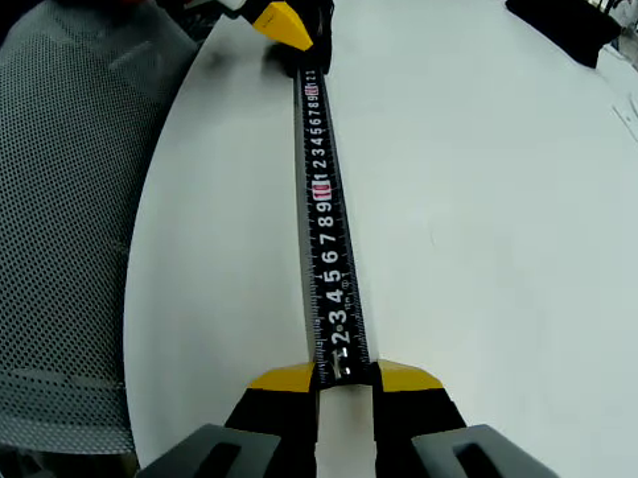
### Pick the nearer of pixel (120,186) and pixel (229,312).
Pixel (229,312).

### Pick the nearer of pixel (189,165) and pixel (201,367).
Pixel (201,367).

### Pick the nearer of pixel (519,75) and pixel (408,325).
Pixel (408,325).

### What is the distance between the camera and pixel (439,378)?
12.0 cm.

